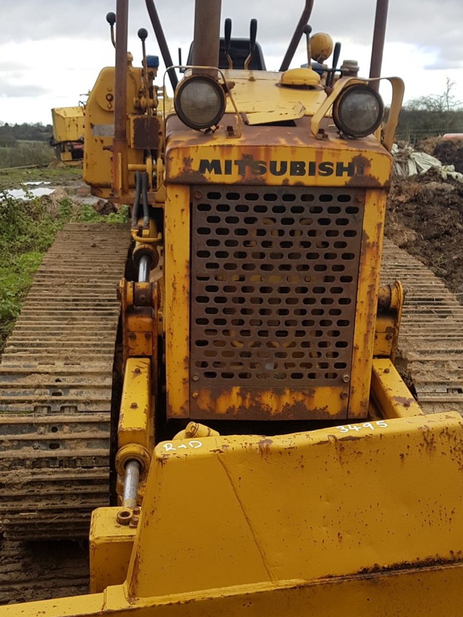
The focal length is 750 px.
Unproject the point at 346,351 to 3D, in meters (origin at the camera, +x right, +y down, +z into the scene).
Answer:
(0.51, 0.20, 3.32)

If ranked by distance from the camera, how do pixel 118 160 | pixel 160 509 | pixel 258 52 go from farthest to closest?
pixel 258 52 → pixel 118 160 → pixel 160 509

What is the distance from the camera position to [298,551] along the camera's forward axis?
2.17 metres

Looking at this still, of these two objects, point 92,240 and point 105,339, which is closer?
point 105,339

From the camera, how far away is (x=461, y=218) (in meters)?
12.3

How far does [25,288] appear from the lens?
27.9ft

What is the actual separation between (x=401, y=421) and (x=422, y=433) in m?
0.08

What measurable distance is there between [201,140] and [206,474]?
1.46 m

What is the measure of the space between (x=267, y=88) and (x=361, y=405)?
1682mm

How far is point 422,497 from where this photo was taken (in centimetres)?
221

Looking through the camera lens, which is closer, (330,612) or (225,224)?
(330,612)

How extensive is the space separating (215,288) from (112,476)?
1.08 m

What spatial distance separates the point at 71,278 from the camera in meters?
5.50

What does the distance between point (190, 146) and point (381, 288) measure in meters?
1.28

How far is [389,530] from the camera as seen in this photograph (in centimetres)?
220

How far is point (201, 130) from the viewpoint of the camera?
121 inches

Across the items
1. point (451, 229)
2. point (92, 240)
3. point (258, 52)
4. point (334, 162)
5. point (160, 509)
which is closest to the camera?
point (160, 509)

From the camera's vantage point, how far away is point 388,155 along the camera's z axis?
3.15m

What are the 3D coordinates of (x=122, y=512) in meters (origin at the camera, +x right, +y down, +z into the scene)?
(-0.39, 0.73, 2.61)

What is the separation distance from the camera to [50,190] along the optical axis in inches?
798

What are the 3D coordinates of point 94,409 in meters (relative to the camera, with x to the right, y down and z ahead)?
(-0.67, 0.49, 3.60)

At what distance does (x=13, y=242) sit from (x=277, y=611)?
10352 mm

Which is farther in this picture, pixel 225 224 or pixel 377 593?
pixel 225 224
